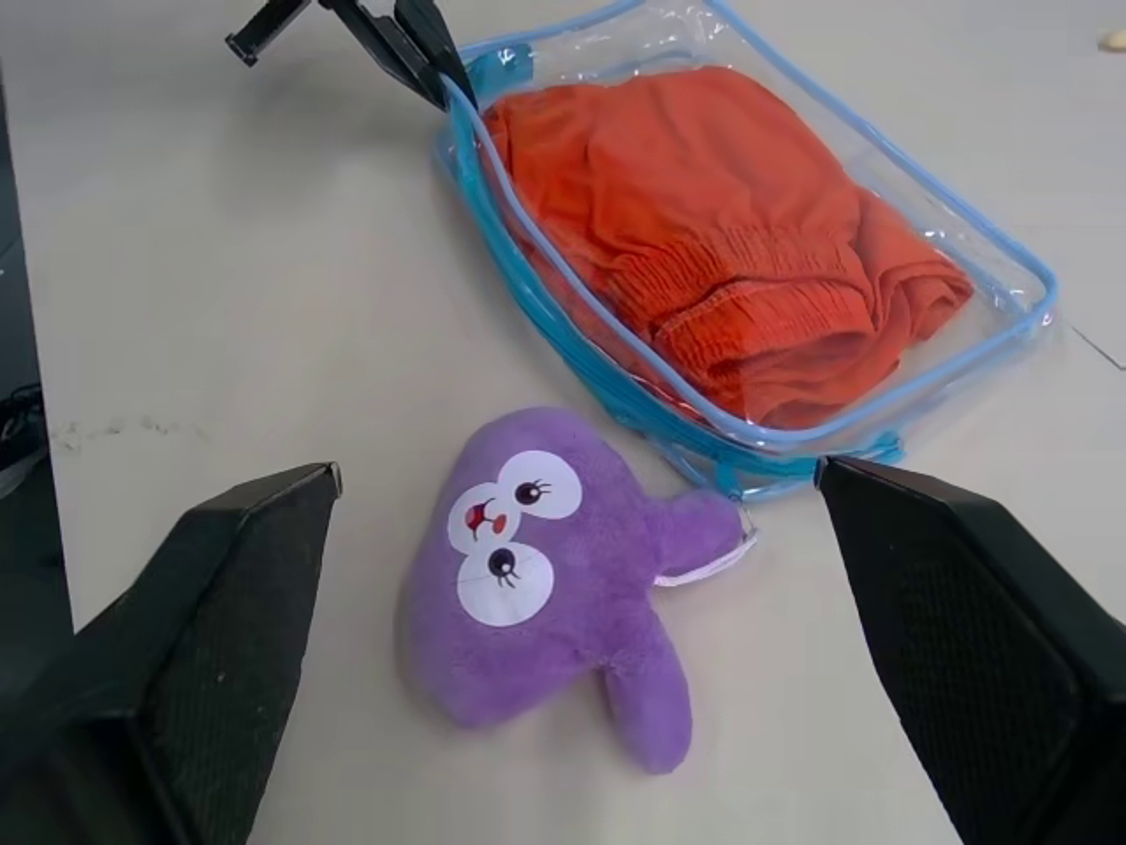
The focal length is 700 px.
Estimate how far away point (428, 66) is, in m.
0.31
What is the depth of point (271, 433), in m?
0.26
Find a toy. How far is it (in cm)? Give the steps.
Pixel: (546, 550)
Endpoints: (535, 705), (615, 451)
Size in the image = √((615 - 535)² + (705 - 451)²) = 266 px
Real size ≈ 7.7 cm
Distance = focal length × real size / size in the image = 700 × 7.7 / 266 = 20.3 cm
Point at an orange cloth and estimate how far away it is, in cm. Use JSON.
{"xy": [697, 206], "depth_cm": 28.3}
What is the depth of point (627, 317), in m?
0.27
